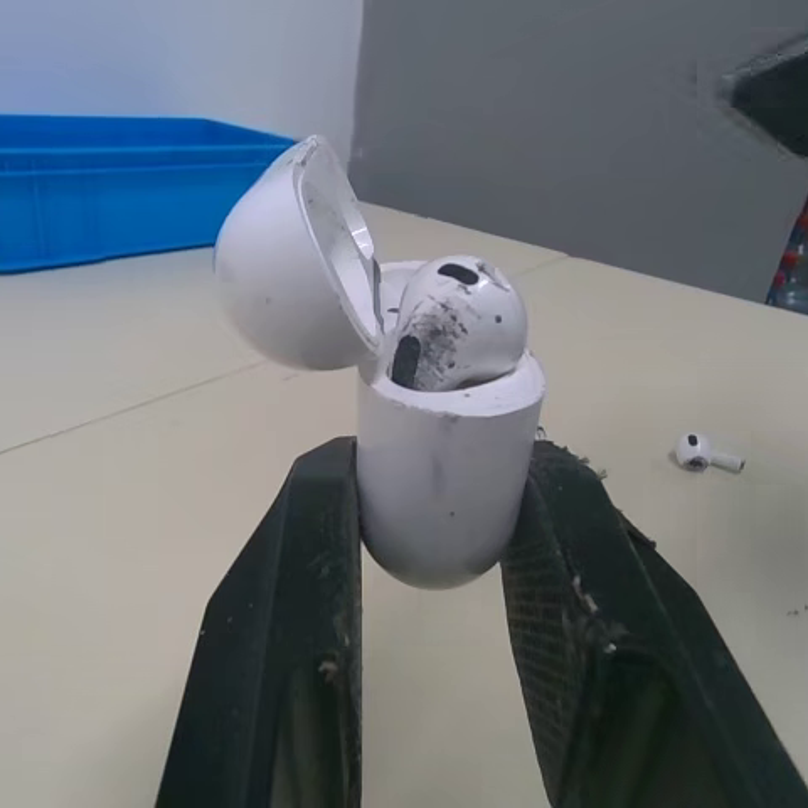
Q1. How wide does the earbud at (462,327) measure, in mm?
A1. Approximately 14 mm

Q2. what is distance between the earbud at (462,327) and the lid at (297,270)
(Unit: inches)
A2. Approximately 0.7 in

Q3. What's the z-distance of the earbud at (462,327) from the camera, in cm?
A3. Approximately 6.7 cm

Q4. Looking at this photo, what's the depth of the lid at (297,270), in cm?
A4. Approximately 6.5 cm

